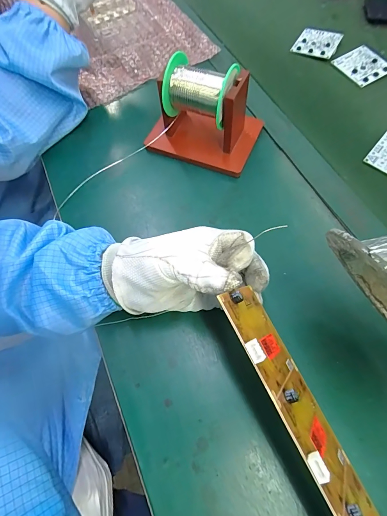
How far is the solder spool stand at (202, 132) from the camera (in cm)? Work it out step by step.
Edge pixels: (162, 113), (256, 142)
Real size ≈ 12.3 cm
Size in pixels = √((256 − 162)² + (142 − 113)²) = 98 px
Focal length ≈ 300 px
Distance = focal length × real size / size in pixels = 300 × 12.3 / 98 = 37.7 cm
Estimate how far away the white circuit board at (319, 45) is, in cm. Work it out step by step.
Edge pixels: (290, 51), (343, 34)
Real size ≈ 9.5 cm
Size in pixels = √((343 − 290)² + (51 − 34)²) = 56 px
Distance = focal length × real size / size in pixels = 300 × 9.5 / 56 = 50.9 cm
